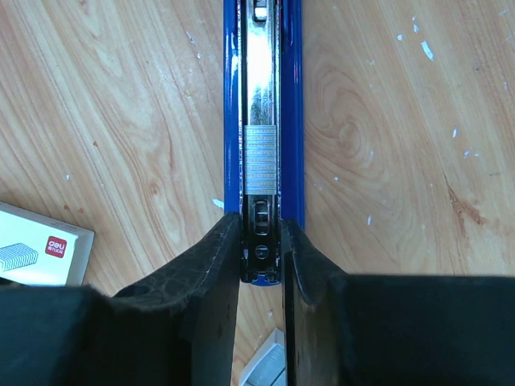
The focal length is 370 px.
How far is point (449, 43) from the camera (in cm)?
15.7
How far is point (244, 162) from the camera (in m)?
0.14
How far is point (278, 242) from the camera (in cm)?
13.8
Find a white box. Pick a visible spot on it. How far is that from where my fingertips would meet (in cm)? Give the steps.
Where the fingertips would meet: pixel (261, 223), depth ~ 14.9 cm
White box: pixel (9, 243), depth ~ 15.7 cm
Ahead = object depth - fingertip depth = 15.7 - 14.9 = 0.8 cm
Right of the fingertips ~ -11.0 cm
Down from the fingertips ~ 1.0 cm
Total distance = sqrt(ahead**2 + right**2 + down**2) = sqrt(0.8**2 + (-11.0)**2 + 1.0**2) = 11.1 cm
